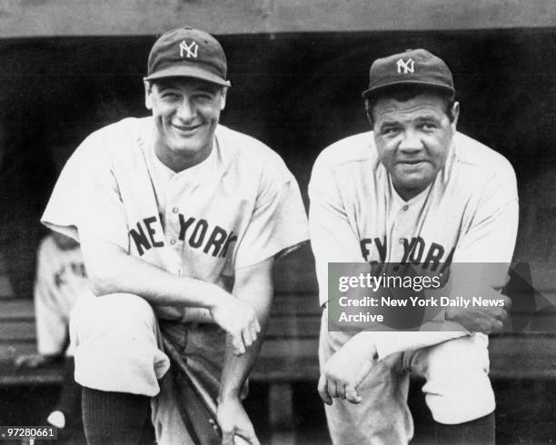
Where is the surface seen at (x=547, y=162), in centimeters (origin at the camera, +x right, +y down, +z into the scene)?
(125, -28, 456)

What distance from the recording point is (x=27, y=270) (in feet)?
15.3

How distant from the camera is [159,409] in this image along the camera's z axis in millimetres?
4305

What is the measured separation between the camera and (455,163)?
435 cm

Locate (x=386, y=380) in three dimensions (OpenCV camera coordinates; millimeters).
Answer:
(479, 695, 4328)

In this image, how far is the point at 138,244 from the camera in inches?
171

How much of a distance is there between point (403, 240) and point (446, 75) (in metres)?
0.75

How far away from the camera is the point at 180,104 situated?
168 inches

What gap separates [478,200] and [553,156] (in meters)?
0.54

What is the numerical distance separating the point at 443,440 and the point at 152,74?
2.03 m

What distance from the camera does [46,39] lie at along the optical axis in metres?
4.61

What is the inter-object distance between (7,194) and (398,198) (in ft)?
6.03

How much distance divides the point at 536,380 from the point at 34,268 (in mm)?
2409

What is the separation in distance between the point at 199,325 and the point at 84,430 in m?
0.72

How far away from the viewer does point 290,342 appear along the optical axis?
179 inches

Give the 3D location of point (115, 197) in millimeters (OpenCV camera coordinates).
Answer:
(-715, -110, 4324)

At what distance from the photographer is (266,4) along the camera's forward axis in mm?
4551

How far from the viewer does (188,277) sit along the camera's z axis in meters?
4.34
